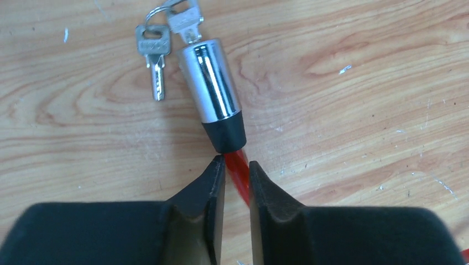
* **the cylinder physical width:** 1 in
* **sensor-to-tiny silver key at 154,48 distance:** 5 in
